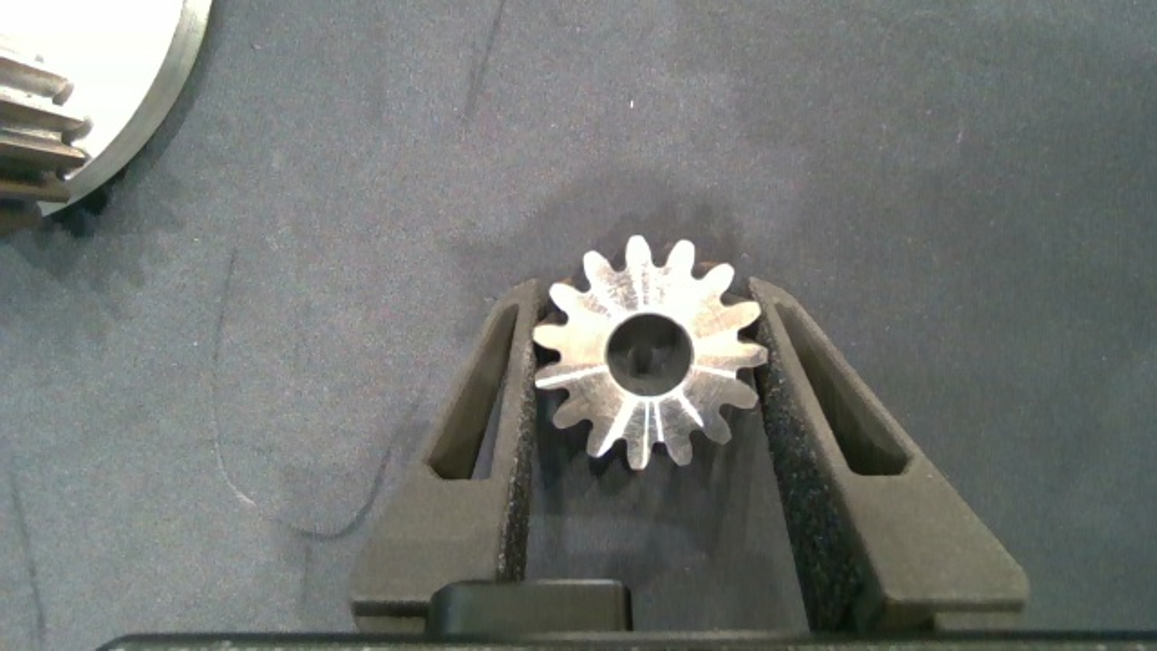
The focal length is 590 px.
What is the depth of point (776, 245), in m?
0.12
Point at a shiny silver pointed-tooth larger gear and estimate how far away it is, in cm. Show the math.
Pixel: (653, 351)
Endpoints: (645, 242), (654, 445)
Size in the image = sqrt((654 - 645)^2 + (445 - 242)^2) = 203 px
Physical size ≈ 3.7 cm
Distance = focal length * physical size / size in the image = 590 * 3.7 / 203 = 10.8 cm
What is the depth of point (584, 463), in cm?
13.1
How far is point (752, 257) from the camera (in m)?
0.12
